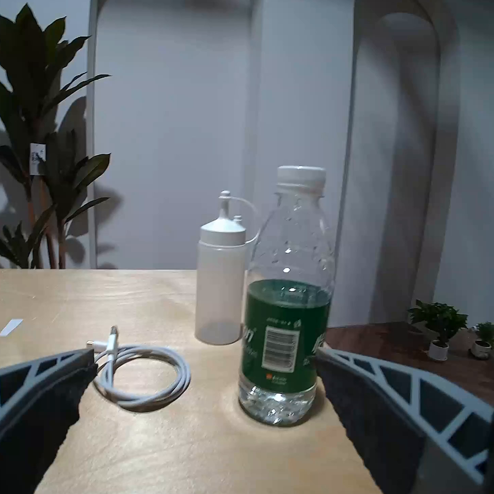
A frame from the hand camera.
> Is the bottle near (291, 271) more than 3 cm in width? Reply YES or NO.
YES
